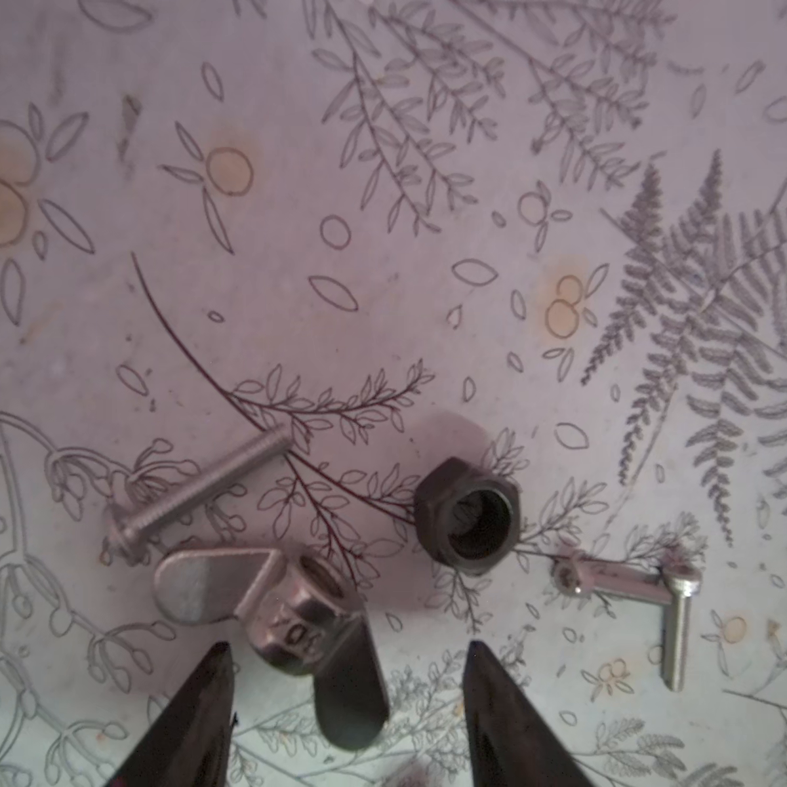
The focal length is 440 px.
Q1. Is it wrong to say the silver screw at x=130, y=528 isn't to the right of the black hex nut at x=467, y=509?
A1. no

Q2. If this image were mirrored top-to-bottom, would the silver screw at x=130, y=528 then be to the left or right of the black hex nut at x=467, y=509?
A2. left

